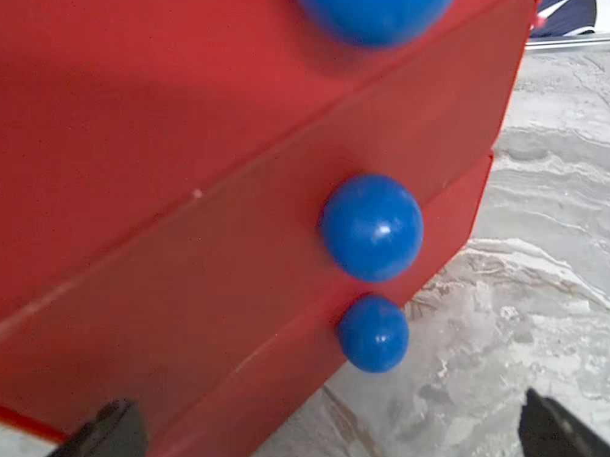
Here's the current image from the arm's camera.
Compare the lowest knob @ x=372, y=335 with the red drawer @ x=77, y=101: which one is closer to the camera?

The red drawer is closer to the camera.

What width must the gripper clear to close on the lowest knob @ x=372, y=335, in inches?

Close to 1.1 inches.

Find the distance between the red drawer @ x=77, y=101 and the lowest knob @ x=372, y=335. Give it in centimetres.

Around 13.5 centimetres, point to point.

